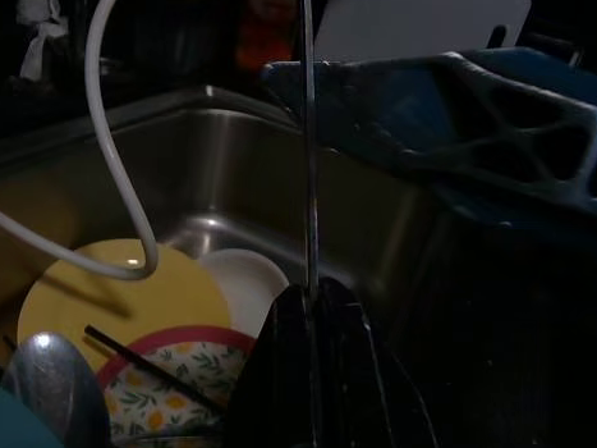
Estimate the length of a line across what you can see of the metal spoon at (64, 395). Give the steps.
Real span ≈ 5.5 cm
Edge pixels: (19, 346), (109, 444)
Span in pixels = √((109 − 19)² + (444 − 346)²) = 133 px
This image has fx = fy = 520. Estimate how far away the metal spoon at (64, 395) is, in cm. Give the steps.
Depth = focal length × real span / span in pixels = 520 × 5.5 / 133 = 21.5 cm
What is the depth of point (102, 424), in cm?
21.3
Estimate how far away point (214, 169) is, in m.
0.69
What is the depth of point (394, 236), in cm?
63.6
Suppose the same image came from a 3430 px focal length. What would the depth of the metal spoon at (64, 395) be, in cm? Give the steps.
Depth = focal length × real span / span in pixels = 3430 × 5.5 / 133 = 141.8 cm
